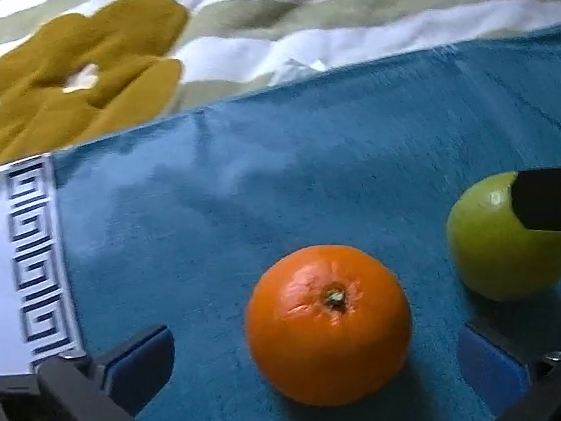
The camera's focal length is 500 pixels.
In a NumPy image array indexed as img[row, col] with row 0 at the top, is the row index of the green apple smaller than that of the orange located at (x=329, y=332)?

yes

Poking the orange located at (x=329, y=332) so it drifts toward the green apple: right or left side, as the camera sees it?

left

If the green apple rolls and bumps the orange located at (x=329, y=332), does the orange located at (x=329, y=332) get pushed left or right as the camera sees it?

left

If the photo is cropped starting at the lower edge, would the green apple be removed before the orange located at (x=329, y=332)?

no

